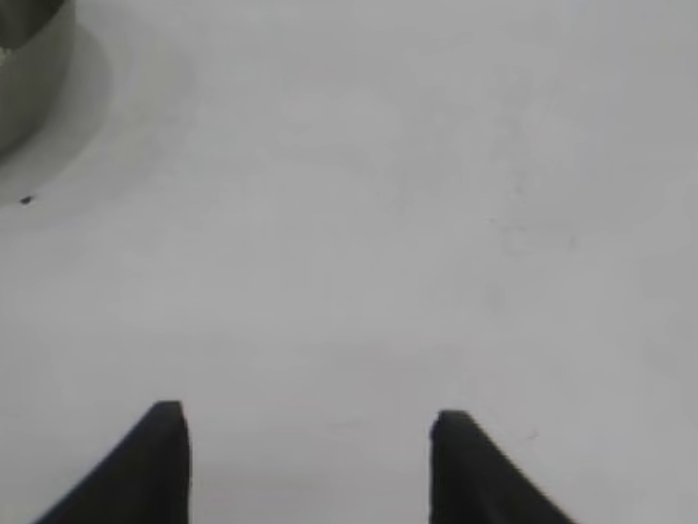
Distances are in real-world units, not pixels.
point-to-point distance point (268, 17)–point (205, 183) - 14.0 cm.
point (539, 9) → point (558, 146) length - 11.9 cm.
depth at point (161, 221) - 41.7 cm.
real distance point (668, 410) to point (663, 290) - 6.1 cm.
